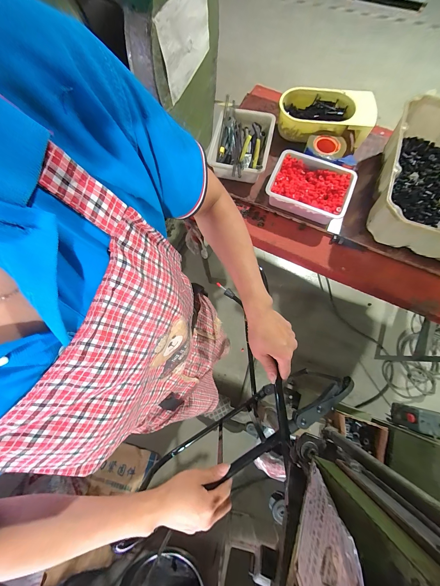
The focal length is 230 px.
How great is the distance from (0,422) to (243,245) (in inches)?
13.08

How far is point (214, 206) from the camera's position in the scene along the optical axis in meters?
0.358

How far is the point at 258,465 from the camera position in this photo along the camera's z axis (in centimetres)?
55.2

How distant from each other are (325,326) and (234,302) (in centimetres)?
59.1

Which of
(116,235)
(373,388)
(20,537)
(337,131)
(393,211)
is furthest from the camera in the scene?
(373,388)

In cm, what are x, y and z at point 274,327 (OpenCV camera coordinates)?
(9.0, 5.6, 37.3)

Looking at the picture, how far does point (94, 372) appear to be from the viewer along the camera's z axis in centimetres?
18.5

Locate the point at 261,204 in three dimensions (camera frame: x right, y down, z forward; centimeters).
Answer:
(13.3, -28.3, 72.4)

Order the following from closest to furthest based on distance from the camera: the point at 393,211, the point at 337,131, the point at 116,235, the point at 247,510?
the point at 116,235 < the point at 393,211 < the point at 337,131 < the point at 247,510

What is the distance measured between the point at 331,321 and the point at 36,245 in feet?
4.982

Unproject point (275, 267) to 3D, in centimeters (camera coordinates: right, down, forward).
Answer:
(36.5, -17.1, 149.4)

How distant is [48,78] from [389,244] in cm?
79.3

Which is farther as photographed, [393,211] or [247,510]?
[247,510]

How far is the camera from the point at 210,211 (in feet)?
1.193

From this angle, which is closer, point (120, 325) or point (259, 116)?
point (120, 325)

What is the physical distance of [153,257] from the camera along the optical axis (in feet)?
0.728

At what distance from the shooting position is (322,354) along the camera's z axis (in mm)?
1397

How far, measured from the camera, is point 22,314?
141mm

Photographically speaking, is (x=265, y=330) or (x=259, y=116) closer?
(x=265, y=330)

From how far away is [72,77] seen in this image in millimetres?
138

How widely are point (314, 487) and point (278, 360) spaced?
0.202m

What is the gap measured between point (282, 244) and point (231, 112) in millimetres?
460

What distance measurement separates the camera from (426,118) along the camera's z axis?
26.46 inches
